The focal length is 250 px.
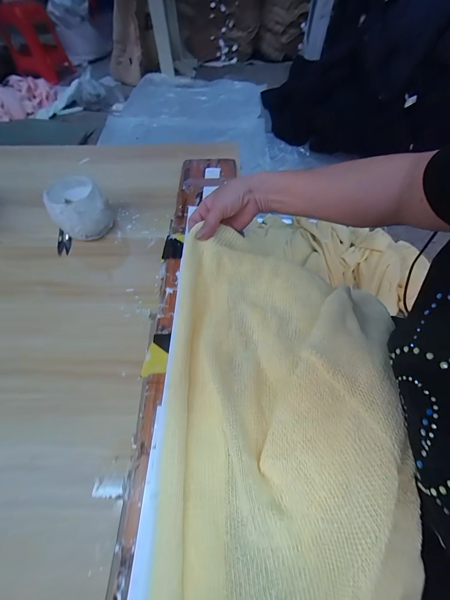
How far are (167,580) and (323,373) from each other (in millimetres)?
225

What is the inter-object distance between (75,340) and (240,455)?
0.269 metres

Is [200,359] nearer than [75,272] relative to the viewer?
Yes

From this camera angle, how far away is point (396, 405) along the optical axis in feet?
0.735

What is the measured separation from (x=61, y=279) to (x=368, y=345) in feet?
1.480

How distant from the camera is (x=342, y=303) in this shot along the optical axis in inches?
12.49

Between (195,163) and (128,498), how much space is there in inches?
23.01

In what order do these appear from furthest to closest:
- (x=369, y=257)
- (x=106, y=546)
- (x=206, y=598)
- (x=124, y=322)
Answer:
(x=369, y=257) → (x=124, y=322) → (x=106, y=546) → (x=206, y=598)

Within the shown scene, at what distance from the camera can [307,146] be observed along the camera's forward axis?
75.11 inches

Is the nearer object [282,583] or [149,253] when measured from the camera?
[282,583]

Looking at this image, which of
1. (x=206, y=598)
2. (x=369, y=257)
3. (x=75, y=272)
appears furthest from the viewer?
(x=369, y=257)

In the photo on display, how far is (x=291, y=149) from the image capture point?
1.910 meters

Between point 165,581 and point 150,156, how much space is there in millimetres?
698

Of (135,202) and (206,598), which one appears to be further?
(135,202)

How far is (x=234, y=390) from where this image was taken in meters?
0.284

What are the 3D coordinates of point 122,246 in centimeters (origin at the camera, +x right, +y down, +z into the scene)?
(-18.3, -9.6, 44.6)

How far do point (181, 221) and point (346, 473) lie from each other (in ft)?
1.368

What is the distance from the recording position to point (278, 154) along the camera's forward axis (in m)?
1.894

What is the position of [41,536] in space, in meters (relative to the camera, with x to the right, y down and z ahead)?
(-0.182, 0.235, 0.249)

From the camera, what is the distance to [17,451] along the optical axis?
0.283 m

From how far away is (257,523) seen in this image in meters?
0.239

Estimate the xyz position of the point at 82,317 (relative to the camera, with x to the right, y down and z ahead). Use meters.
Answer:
(-0.213, 0.027, 0.372)

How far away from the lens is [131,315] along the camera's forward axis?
0.374 metres
